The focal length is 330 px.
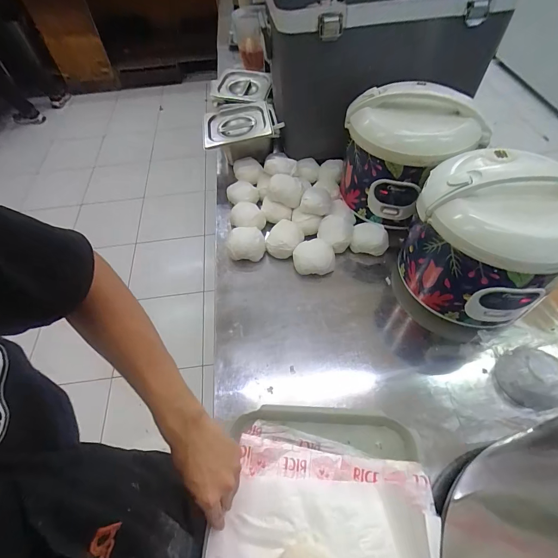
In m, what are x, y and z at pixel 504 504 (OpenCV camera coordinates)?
(0.249, 0.249, 0.366)

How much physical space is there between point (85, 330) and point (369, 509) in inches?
17.34

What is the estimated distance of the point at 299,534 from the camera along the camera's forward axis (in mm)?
443

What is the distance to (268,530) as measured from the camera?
448mm

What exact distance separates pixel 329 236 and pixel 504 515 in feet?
1.660

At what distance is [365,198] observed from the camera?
2.288ft

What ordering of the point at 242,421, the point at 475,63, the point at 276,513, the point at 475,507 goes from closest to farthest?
the point at 475,507 < the point at 276,513 < the point at 242,421 < the point at 475,63

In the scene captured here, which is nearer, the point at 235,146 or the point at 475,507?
the point at 475,507

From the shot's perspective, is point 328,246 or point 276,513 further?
point 328,246

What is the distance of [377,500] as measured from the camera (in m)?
0.461

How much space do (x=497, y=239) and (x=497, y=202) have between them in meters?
0.053

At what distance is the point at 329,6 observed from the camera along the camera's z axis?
604mm

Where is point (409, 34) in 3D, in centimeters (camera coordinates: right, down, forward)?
(26.0, -48.7, 66.1)

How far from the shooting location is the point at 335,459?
49.2 cm

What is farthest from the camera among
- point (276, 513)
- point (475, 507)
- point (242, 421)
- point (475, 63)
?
point (475, 63)

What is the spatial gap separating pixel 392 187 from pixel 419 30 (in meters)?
0.316

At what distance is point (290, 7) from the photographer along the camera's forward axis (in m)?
0.618

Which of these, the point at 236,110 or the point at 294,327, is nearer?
the point at 294,327

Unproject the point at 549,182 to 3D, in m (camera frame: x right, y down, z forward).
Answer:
(0.380, -0.136, 0.466)

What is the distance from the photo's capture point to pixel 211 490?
37.8 cm

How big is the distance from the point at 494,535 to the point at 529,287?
0.317 m

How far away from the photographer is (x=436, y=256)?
1.737ft

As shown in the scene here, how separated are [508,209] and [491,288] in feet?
0.381
